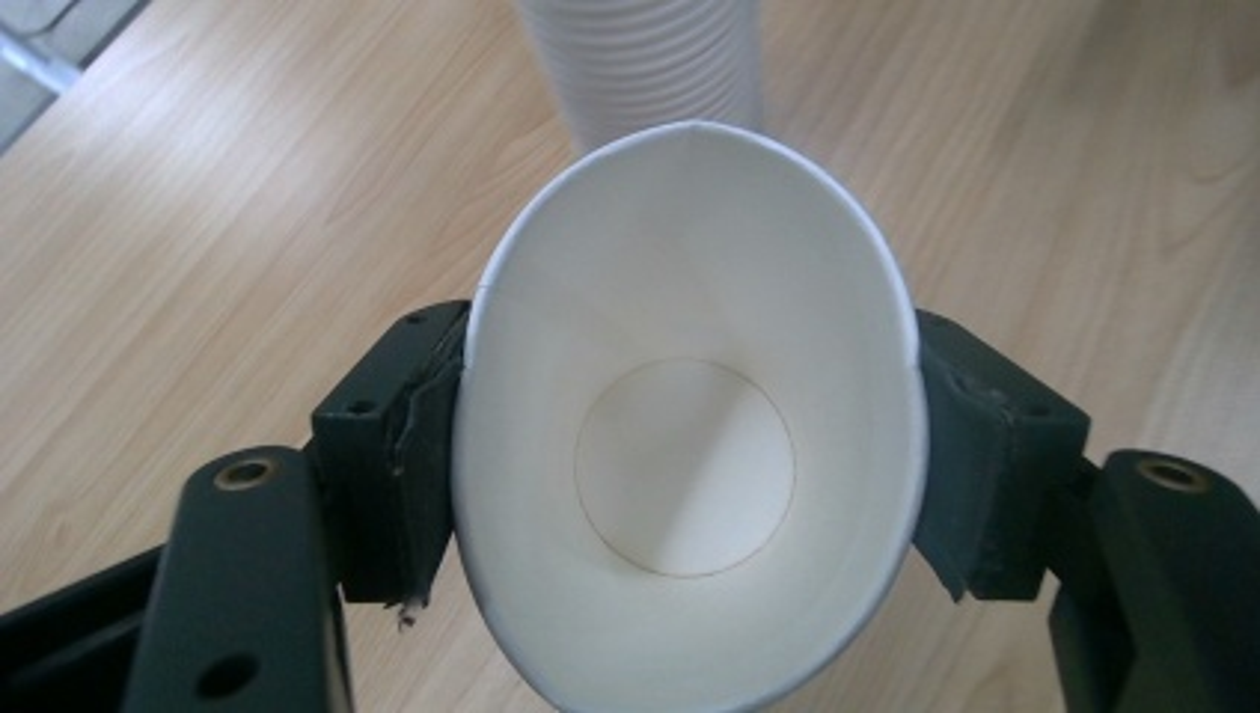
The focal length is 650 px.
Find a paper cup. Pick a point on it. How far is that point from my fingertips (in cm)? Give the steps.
Where the fingertips would meet: pixel (687, 368), depth ≈ 11.2 cm
Paper cup: pixel (649, 60), depth ≈ 18.0 cm
Ahead = object depth − fingertip depth = 18.0 − 11.2 = 6.8 cm
Right of the fingertips ≈ -0.4 cm
Down from the fingertips ≈ -8.5 cm
Straight-line distance = √(ahead² + right² + down²) = √(6.8² + (-0.4)² + (-8.5)²) = 10.9 cm
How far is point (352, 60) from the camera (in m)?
0.311
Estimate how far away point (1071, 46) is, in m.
0.237
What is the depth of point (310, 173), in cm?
28.9
